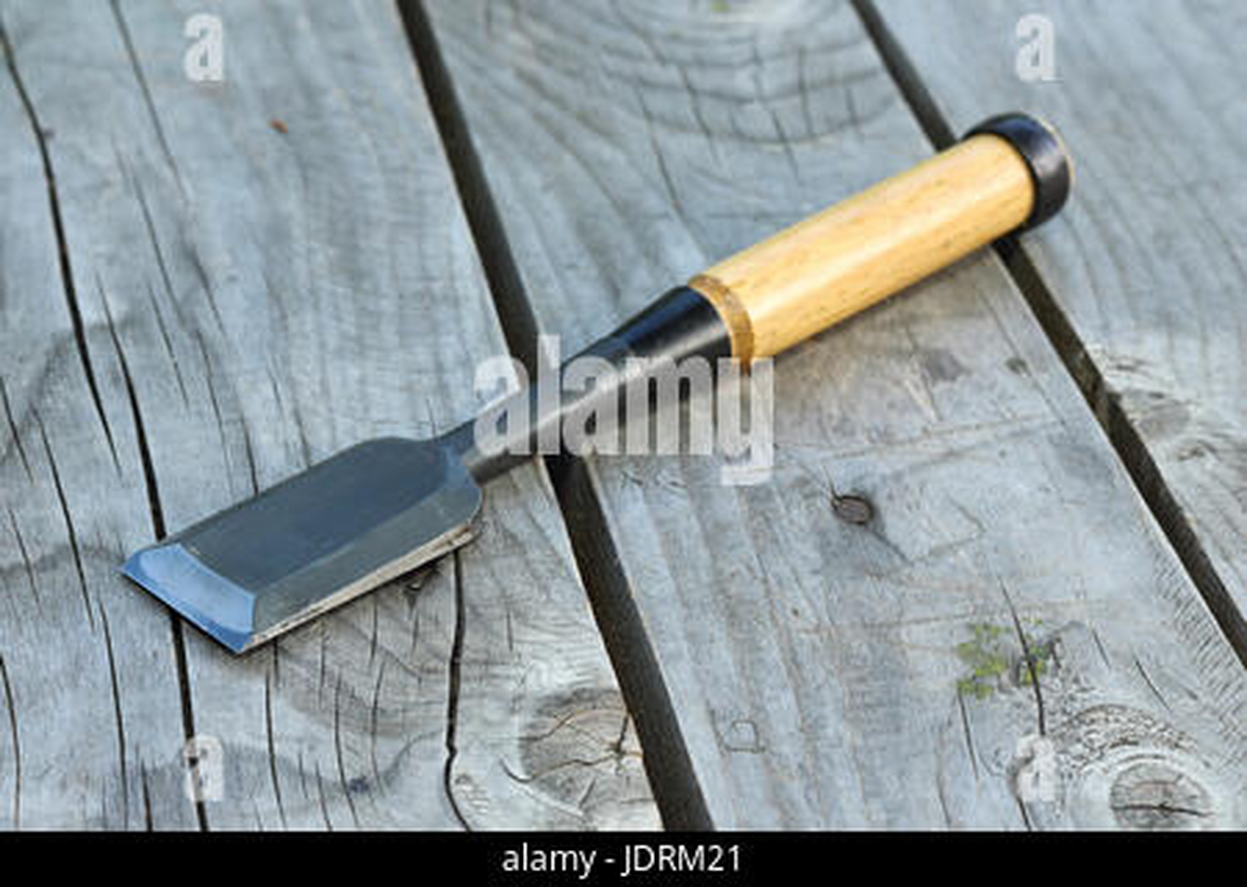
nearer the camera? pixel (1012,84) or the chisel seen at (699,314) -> chisel seen at (699,314)
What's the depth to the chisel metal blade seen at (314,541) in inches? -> 19.8
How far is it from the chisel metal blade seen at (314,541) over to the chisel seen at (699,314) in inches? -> 4.0
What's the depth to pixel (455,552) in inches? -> 20.5
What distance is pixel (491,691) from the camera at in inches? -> 19.6
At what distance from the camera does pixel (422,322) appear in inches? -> 22.6
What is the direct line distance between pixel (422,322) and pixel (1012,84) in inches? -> 7.0
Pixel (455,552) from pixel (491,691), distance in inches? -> 1.4
